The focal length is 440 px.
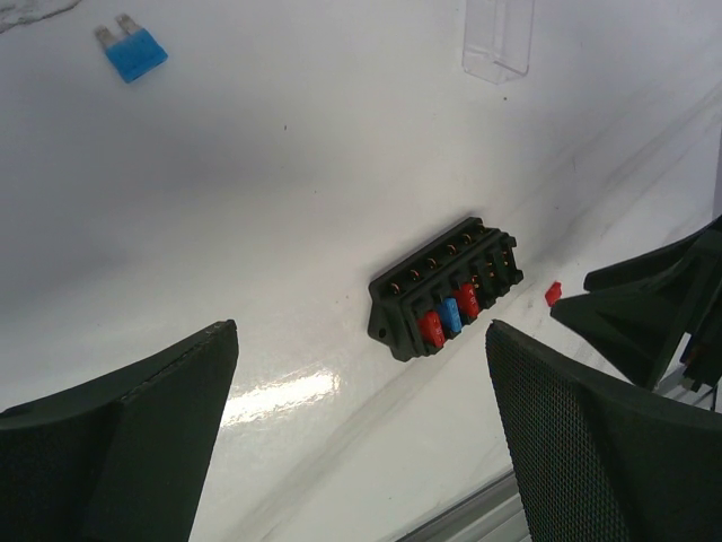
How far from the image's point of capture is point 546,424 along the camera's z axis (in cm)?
10.1

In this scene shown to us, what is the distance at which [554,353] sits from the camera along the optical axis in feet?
0.36

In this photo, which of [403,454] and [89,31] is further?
[403,454]

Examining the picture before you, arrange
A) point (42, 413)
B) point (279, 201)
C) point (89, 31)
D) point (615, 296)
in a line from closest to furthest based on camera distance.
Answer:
point (42, 413)
point (89, 31)
point (279, 201)
point (615, 296)

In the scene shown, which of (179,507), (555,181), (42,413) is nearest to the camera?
(42,413)

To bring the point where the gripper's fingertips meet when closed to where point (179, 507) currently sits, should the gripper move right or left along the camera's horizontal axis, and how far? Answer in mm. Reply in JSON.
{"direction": "left", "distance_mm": 38}

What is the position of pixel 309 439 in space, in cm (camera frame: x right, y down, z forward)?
(-2.7, 8.8, 23.3)

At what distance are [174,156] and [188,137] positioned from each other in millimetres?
10

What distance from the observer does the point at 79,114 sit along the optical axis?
158 mm

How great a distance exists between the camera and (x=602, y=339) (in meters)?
0.29

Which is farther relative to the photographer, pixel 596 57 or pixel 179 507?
pixel 596 57

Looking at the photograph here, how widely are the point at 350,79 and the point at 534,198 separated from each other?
0.568 feet

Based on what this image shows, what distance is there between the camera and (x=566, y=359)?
0.11m

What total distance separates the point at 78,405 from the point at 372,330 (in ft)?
0.57

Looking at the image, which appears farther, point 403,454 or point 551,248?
point 551,248

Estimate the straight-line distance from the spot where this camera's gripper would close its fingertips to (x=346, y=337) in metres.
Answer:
0.09

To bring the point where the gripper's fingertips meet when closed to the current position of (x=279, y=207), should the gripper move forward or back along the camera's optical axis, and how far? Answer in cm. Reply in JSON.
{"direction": "forward", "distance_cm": 5.7}

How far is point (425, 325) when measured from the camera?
0.23m

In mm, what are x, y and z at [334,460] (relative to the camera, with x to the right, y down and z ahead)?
(-15, 104, 244)

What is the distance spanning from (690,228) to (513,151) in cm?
35.3

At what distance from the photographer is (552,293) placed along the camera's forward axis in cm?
35.2

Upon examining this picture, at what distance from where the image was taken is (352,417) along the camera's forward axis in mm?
248

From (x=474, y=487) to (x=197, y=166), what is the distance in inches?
11.46

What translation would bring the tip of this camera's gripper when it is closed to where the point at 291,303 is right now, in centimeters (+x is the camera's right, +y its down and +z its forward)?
(-2.8, -0.3, 6.7)

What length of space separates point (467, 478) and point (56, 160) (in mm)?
312

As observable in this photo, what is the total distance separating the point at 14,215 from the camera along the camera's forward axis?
0.496ft

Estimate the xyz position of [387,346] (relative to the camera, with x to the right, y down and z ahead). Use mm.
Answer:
(15, 41, 248)
